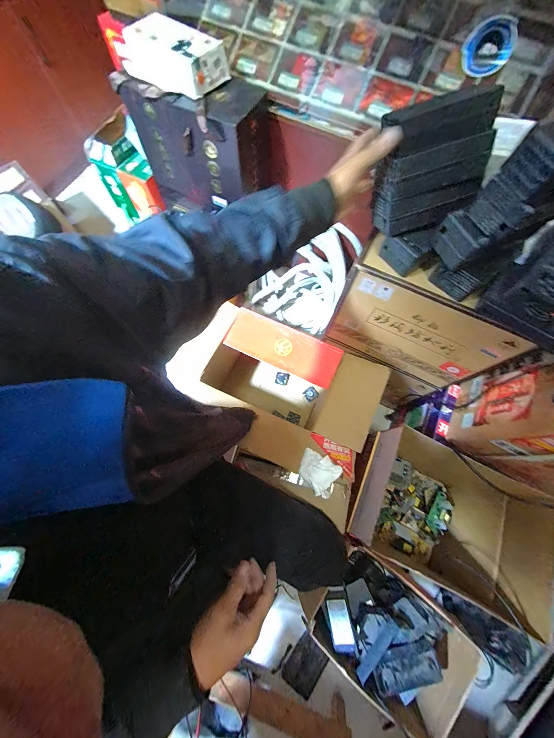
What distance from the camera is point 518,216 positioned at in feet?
1.184

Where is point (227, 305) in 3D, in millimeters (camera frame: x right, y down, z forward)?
(-161, -207, 850)

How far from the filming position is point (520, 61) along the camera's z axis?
0.596 m

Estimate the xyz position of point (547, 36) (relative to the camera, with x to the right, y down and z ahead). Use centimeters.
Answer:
(59.7, -73.5, 57.2)

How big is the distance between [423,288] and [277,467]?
55.6cm

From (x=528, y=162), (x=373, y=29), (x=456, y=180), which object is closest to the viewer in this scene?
(x=528, y=162)

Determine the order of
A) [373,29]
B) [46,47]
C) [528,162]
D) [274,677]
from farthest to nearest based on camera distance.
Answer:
[46,47], [274,677], [373,29], [528,162]

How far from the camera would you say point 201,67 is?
25.02 inches

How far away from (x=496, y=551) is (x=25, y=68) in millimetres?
2351

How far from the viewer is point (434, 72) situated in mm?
661

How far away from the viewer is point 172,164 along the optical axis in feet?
2.715

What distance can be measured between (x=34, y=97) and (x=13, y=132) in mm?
178

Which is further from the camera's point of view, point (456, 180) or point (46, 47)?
point (46, 47)

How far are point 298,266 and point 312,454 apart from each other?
723 mm

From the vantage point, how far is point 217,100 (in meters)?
0.681

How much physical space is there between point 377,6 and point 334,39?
119 mm

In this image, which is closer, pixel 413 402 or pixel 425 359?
pixel 425 359

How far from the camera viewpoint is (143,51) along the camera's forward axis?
0.695 m

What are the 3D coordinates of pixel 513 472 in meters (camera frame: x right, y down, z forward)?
(0.571, 0.250, 0.626)

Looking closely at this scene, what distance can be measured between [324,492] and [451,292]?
53.6 cm

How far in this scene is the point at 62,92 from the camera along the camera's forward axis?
46.46 inches

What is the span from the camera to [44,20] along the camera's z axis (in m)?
1.030

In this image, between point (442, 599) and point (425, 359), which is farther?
point (442, 599)
